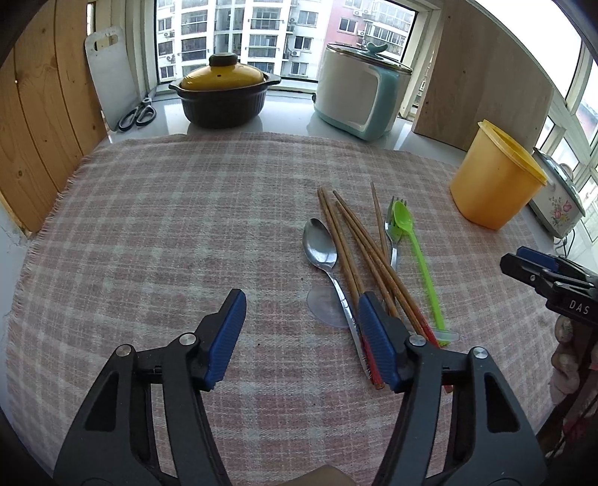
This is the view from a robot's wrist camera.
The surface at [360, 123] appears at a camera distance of 35cm.
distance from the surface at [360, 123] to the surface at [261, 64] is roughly 33cm
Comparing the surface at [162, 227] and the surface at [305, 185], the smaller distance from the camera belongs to the surface at [162, 227].
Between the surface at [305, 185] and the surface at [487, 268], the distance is 29cm.
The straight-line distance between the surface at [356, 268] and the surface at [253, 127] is 29cm.
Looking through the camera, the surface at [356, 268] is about 21cm away.
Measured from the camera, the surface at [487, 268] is 25cm away.
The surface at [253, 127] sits 36cm from the camera.
